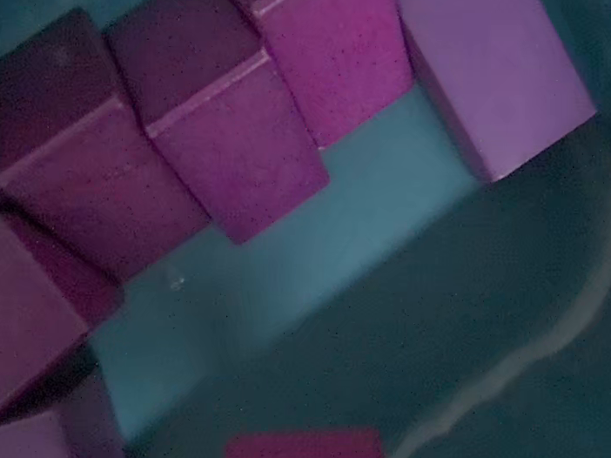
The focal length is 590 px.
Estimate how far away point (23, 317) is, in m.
0.12
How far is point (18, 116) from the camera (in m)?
0.12
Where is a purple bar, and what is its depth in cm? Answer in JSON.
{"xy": [83, 170], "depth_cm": 11.9}
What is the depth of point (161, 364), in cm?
14.5
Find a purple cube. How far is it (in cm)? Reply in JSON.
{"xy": [494, 68], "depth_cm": 13.1}
